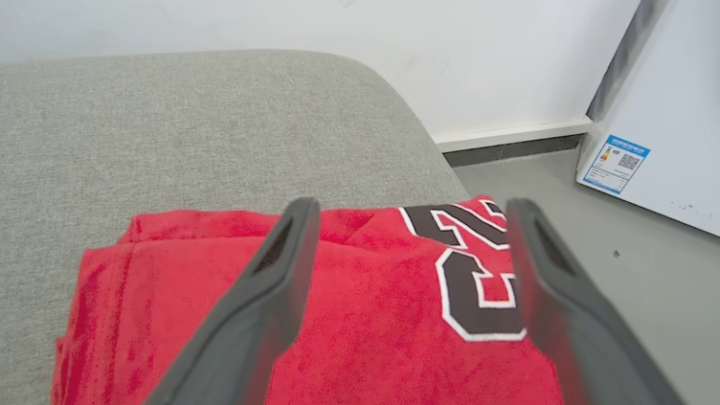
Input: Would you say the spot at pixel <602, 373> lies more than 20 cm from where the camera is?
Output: no
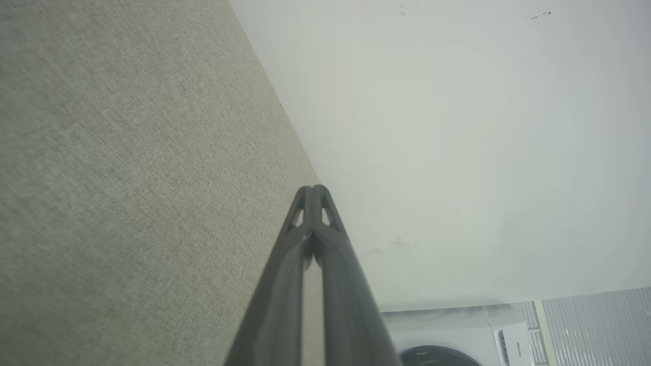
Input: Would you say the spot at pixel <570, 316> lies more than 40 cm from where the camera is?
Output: yes
